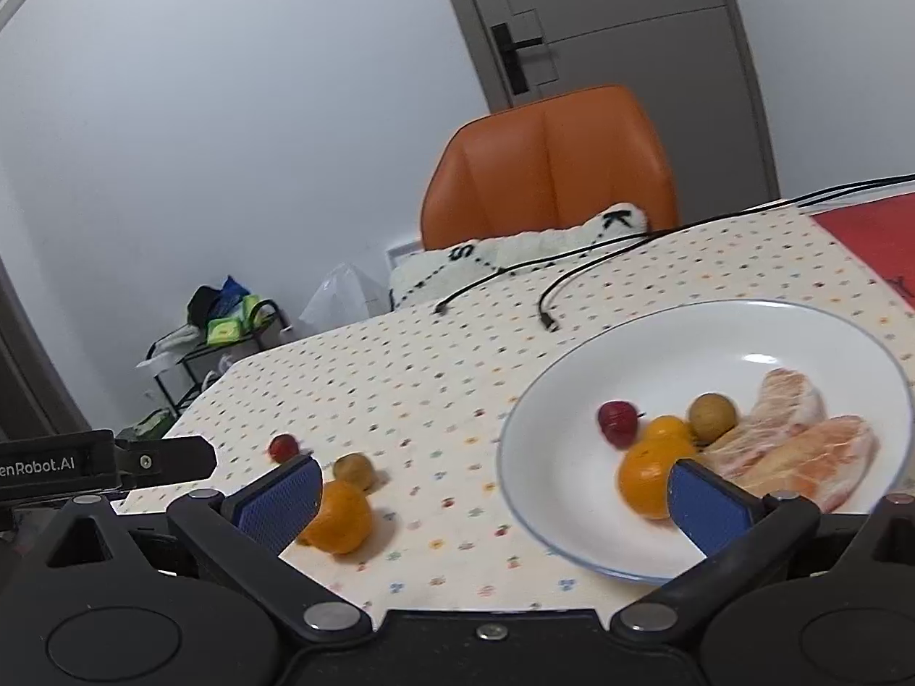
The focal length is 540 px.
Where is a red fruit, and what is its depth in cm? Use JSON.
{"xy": [614, 417], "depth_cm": 28.5}
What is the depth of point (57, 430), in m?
2.172
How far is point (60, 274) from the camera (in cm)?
204.2
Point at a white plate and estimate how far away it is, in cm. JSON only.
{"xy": [659, 361], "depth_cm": 32.6}
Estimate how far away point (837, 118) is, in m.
1.082
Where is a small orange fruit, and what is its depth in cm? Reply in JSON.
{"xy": [341, 524], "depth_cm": 27.7}
